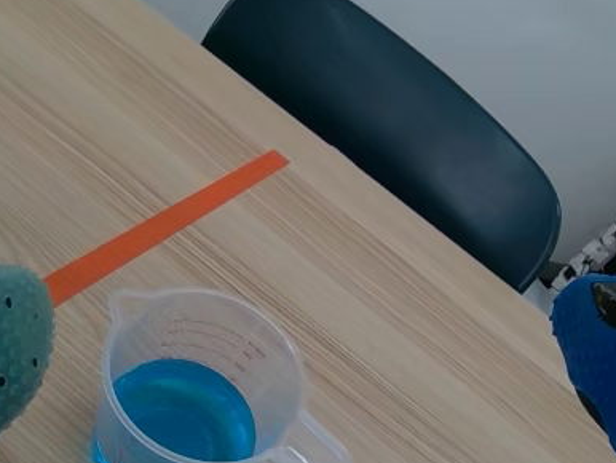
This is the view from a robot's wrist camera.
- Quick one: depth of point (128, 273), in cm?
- Estimated at 40.9 centimeters.
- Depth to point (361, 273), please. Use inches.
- I'd say 19.8 inches.
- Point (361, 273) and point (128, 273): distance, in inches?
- They're about 7.2 inches apart.
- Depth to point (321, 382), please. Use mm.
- Close to 410 millimeters.
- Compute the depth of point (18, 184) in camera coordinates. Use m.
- The camera is 0.425 meters from point (18, 184).
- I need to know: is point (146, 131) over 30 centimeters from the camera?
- Yes
